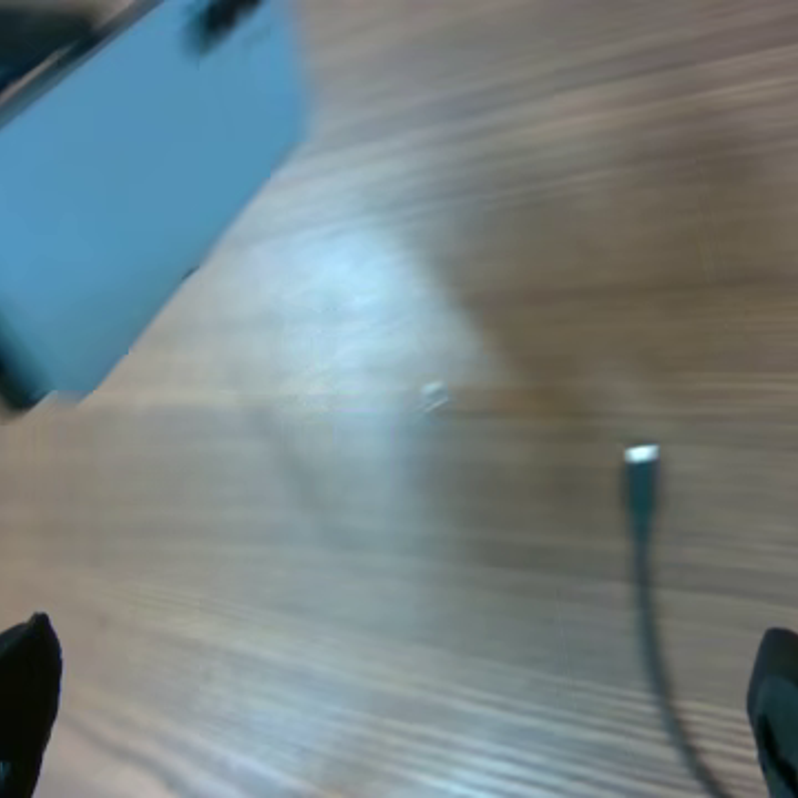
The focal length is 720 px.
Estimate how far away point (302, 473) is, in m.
0.423
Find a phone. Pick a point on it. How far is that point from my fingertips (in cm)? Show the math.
Where the fingertips would meet: at (403, 661), depth ≈ 9.5 cm
Phone: at (65, 211), depth ≈ 17.5 cm
Forward = object depth - fingertip depth = 17.5 - 9.5 = 8.0 cm
Right of the fingertips ≈ -8.3 cm
Down from the fingertips ≈ -8.0 cm
Total distance = √(forward² + right² + down²) = √(8.0² + (-8.3)² + (-8.0)²) = 14.0 cm
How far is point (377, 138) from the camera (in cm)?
40.7
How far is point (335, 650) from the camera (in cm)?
40.6
